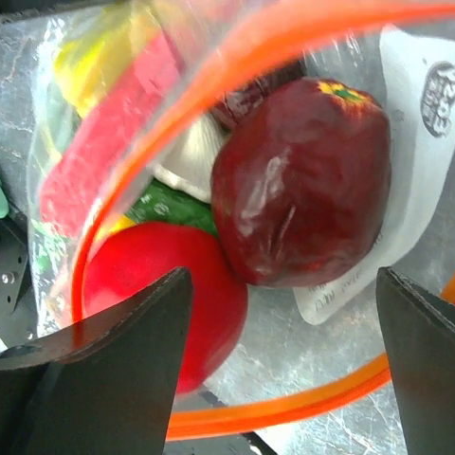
For the red fruit @ column 302, row 163, is its width over 10 cm? (Y/N) Answer: N.
Depth estimate for the red fruit @ column 302, row 163, please. Answer: Around 14.4 cm.
